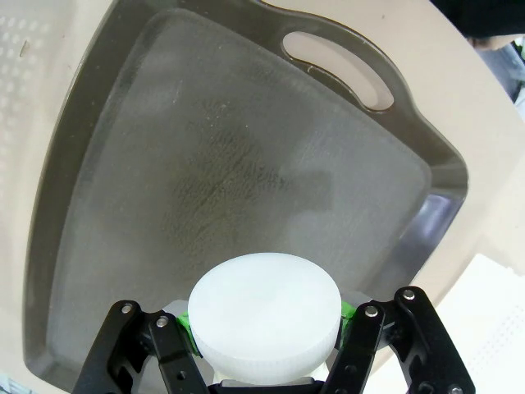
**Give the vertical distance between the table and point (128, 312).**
4 inches.

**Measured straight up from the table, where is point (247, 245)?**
0 inches.

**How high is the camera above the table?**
8 inches.

